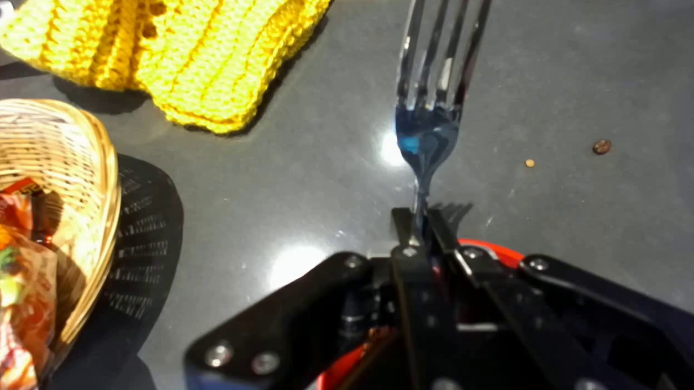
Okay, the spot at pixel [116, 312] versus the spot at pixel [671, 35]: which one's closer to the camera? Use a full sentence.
The nearer to the camera, of the spot at pixel [116, 312] and the spot at pixel [671, 35], is the spot at pixel [116, 312].

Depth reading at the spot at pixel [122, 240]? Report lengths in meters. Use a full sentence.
From the viewpoint of this photo, the spot at pixel [122, 240] is 0.266 metres away.

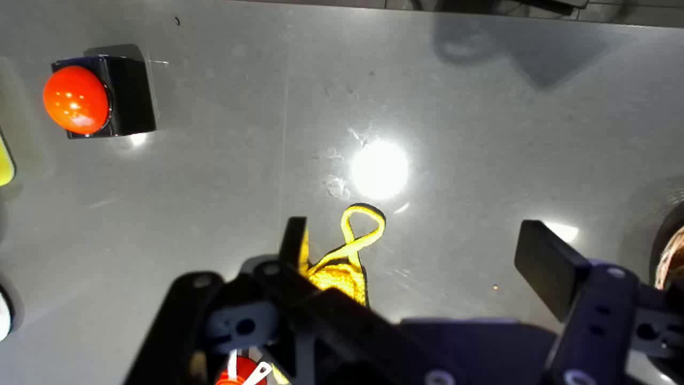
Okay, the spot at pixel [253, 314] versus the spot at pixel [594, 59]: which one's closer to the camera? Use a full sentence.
The nearer to the camera, of the spot at pixel [253, 314] and the spot at pixel [594, 59], is the spot at pixel [253, 314].

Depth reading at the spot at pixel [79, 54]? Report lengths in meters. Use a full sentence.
From the viewpoint of this photo, the spot at pixel [79, 54] is 0.600 metres away.

